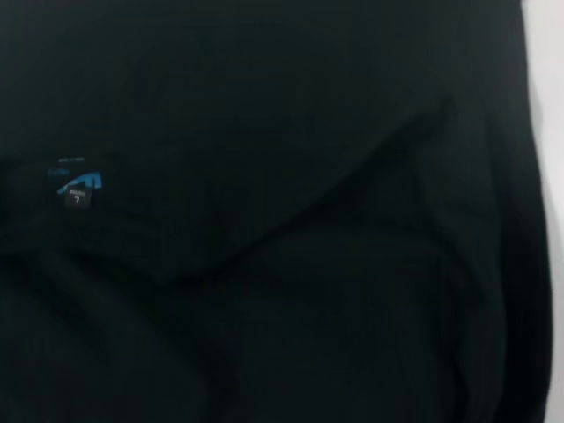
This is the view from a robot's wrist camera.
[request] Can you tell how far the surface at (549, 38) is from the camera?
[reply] around 27.2 cm
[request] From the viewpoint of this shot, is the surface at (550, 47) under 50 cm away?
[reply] yes
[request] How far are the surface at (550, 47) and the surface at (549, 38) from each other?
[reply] around 0.5 cm
